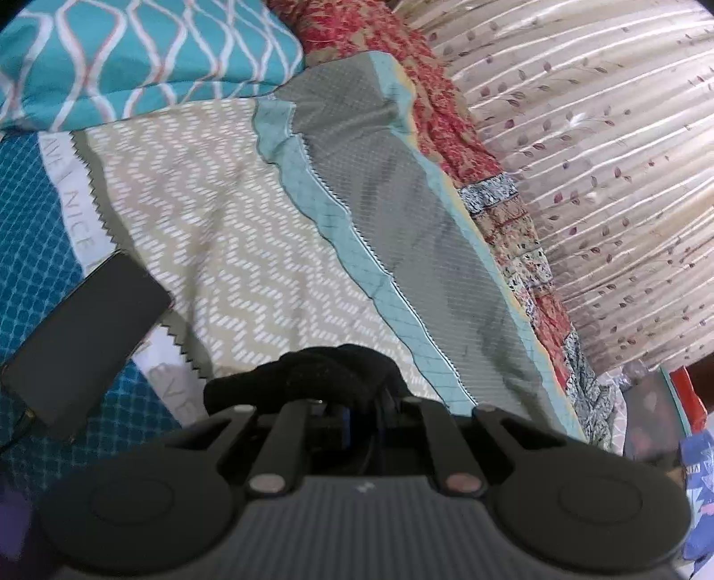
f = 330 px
the spot at pixel (509, 268) range from camera: 826 mm.
the spot at pixel (285, 240) depth from viewpoint: 382 mm.
the spot at pixel (470, 179)-the spot at pixel (487, 112) closer to camera: The spot at pixel (470, 179).
